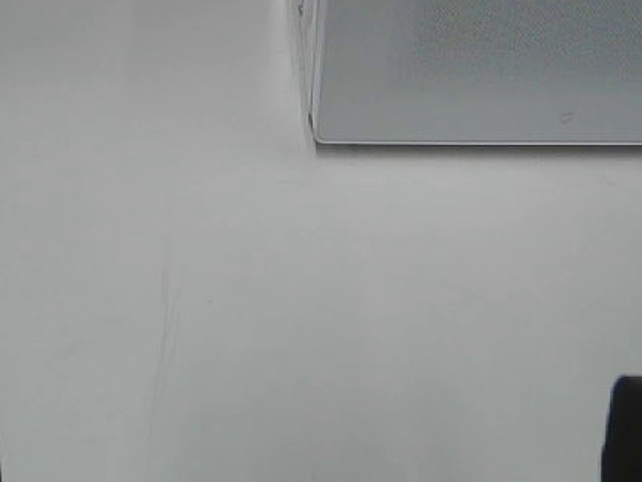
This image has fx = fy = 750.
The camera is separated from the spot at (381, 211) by 52.6 centimeters.
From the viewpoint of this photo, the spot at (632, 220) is 53.1 centimeters away.
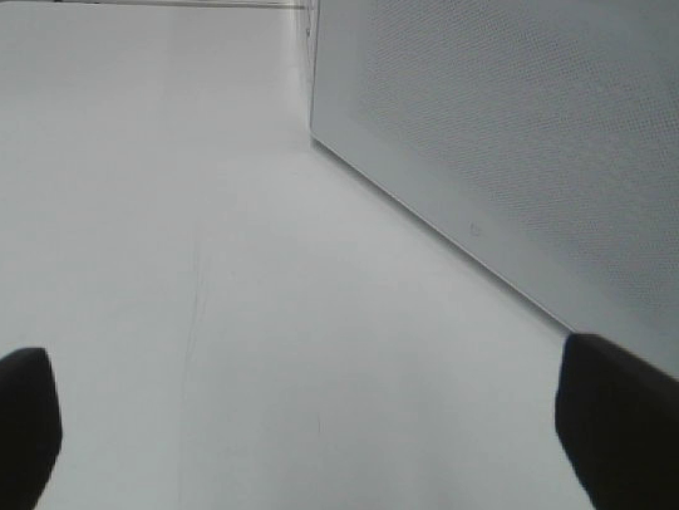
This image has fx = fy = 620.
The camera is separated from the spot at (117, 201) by 50.3 centimeters.
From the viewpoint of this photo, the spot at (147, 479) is 36.4 centimeters away.
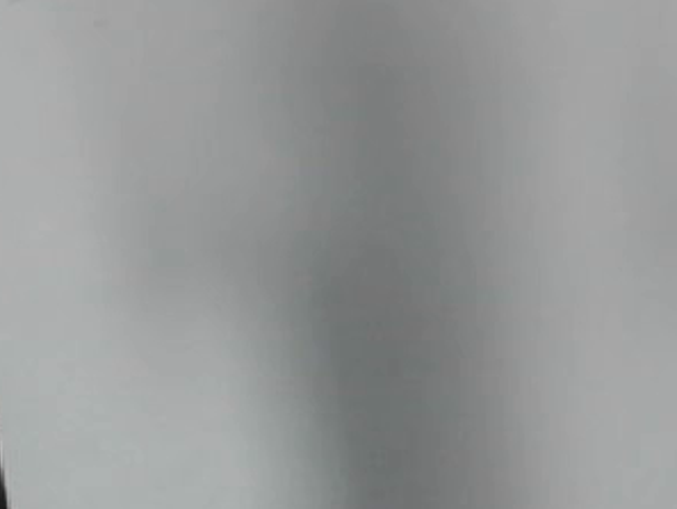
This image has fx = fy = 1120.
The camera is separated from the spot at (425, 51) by 31.7 centimeters.
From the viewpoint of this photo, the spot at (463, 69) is 31.8 centimeters away.
